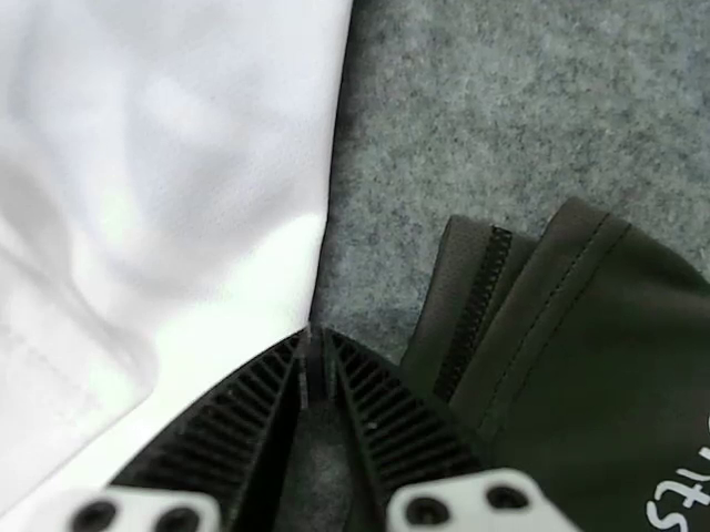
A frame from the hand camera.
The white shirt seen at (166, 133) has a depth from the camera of 12.9 centimetres.
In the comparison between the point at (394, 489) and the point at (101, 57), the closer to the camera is the point at (394, 489).
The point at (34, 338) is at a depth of 12.9 centimetres.
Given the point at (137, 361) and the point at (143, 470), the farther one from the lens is the point at (137, 361).
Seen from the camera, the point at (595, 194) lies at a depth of 15.0 centimetres.
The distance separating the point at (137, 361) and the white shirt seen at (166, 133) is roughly 5.9 centimetres.
